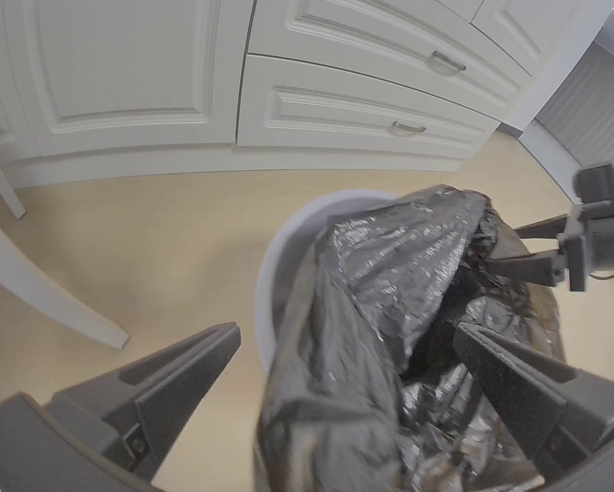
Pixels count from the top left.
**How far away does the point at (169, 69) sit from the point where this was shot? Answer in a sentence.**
That's 27.8 cm.

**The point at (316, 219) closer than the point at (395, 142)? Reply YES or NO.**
YES

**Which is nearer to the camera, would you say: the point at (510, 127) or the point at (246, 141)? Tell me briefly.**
Going with the point at (246, 141).

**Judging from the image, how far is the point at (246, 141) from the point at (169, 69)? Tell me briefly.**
Roughly 19.7 cm in a straight line.

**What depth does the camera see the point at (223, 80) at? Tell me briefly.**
32.1 cm, roughly.

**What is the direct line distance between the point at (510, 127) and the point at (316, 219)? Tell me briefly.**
Close to 228.5 cm.

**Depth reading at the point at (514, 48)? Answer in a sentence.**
The depth is 31.2 cm.

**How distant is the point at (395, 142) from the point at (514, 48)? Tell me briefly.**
About 41.3 cm apart.

